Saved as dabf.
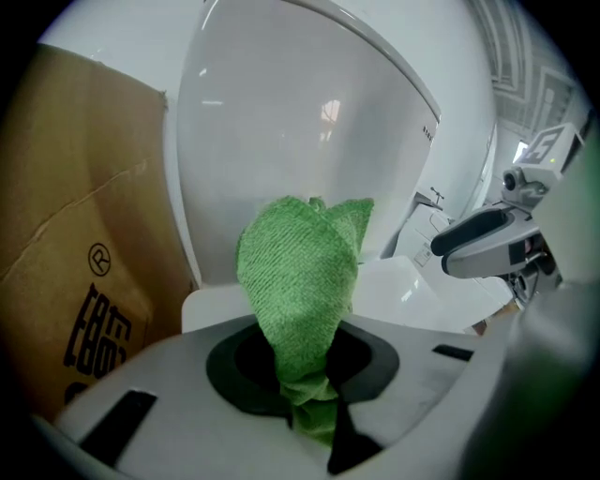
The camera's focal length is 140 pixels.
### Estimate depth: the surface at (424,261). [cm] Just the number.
53.3

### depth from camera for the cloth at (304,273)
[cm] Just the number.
5.7

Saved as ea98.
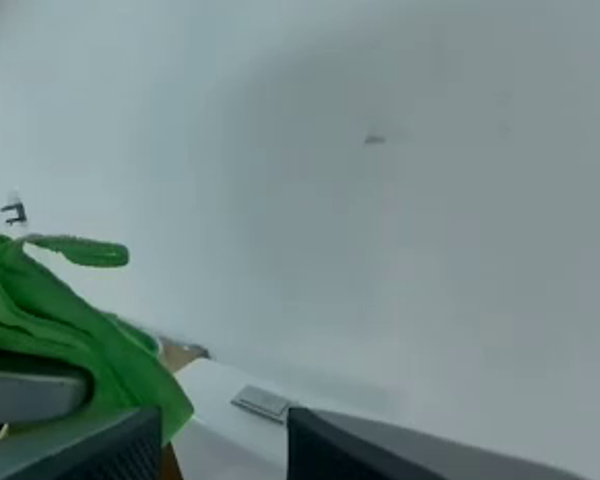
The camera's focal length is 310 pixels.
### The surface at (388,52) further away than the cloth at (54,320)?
Yes.

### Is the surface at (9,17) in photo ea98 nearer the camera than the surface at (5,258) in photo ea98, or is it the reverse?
surface at (5,258) in photo ea98

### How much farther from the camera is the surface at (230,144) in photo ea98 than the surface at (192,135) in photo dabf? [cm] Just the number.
43.2

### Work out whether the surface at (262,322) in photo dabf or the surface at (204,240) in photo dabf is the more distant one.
surface at (204,240) in photo dabf

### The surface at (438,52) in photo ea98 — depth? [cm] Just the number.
34.1

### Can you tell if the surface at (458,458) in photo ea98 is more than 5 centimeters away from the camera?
Yes.

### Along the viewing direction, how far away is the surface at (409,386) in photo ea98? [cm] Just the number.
45.6

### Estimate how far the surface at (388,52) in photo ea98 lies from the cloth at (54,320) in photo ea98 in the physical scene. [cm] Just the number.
43.5

